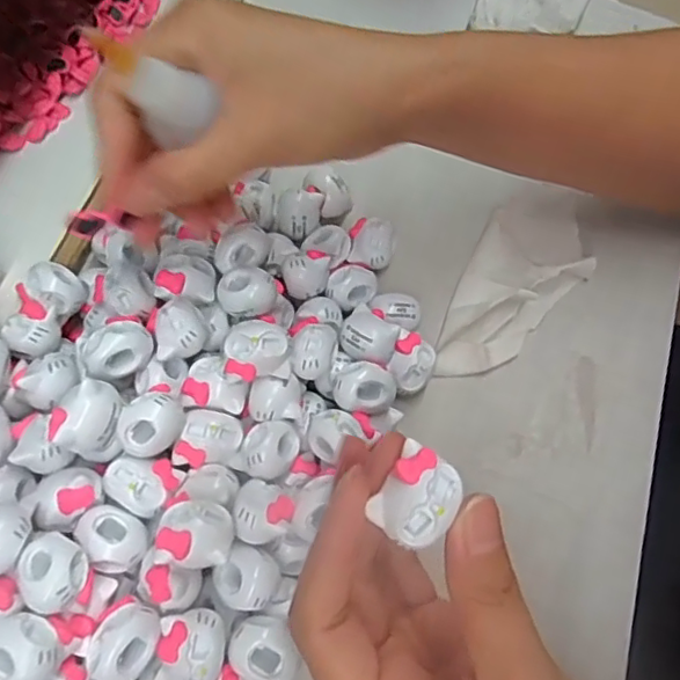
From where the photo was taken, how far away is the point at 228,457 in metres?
0.257

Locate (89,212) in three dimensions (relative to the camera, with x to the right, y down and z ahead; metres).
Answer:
(-0.082, -0.043, 0.217)

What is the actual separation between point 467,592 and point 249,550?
0.095m

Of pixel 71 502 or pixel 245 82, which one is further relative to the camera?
pixel 71 502

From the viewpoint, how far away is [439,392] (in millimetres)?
298

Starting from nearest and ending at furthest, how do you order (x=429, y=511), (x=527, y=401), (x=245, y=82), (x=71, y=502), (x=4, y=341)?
(x=429, y=511)
(x=245, y=82)
(x=71, y=502)
(x=4, y=341)
(x=527, y=401)

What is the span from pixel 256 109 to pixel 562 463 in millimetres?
196

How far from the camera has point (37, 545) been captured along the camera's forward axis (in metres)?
0.225

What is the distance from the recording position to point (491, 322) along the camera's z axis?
0.302 m

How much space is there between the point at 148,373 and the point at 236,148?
0.326ft

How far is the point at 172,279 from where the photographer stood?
10.71 inches

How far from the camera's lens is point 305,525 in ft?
0.804

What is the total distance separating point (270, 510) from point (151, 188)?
12.0 cm

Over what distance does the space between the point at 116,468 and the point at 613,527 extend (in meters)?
0.202

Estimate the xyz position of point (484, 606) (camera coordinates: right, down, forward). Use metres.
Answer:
(0.038, 0.068, 0.173)

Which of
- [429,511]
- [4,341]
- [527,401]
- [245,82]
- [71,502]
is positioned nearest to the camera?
[429,511]

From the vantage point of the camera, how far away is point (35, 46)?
327 mm

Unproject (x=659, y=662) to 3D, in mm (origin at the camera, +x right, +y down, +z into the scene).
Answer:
(143, 143, 296)

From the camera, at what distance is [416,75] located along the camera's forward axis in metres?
0.213

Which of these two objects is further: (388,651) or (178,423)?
(178,423)

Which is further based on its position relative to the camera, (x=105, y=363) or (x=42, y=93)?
(x=42, y=93)

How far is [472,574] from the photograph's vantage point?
17.5 cm

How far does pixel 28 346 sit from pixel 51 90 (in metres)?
0.141
